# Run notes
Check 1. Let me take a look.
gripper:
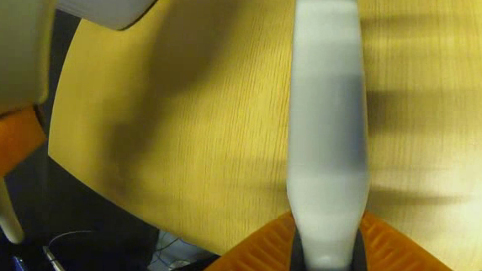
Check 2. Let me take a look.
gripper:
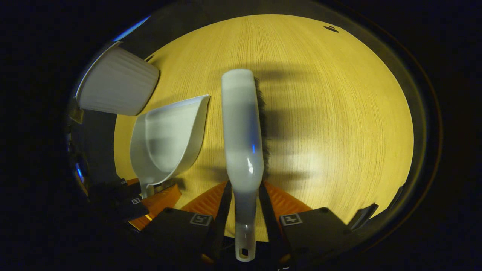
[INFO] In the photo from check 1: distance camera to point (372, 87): 0.166 metres.
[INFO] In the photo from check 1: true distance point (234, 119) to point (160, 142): 0.099 metres.
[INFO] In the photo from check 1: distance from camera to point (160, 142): 0.278 metres.
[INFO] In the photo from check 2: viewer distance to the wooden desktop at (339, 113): 0.121 metres.
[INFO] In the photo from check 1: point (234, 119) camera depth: 0.227 metres.
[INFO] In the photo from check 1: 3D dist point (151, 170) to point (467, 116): 0.296 metres.
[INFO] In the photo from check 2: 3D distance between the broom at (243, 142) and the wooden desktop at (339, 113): 0.139 metres.
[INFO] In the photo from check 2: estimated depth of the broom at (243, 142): 0.112 metres.
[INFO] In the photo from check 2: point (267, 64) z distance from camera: 0.150 metres.
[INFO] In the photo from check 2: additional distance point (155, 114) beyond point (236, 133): 0.087 metres.
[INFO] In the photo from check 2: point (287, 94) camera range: 0.142 metres.
